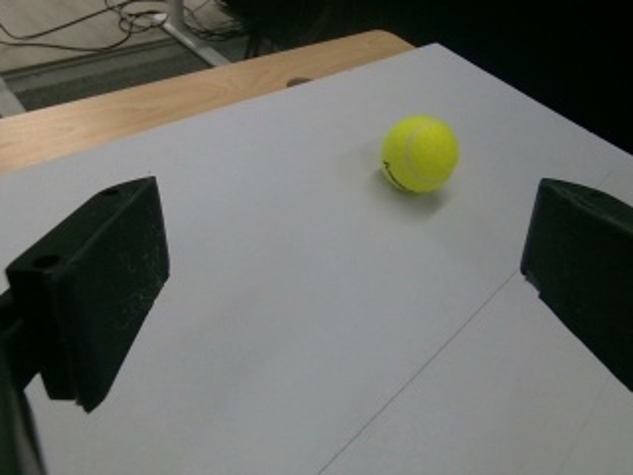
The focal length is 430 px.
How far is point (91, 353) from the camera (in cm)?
7.0
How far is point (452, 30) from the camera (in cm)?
122.8
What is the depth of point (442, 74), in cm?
58.2
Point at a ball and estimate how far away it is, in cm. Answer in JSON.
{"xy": [418, 151], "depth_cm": 34.6}
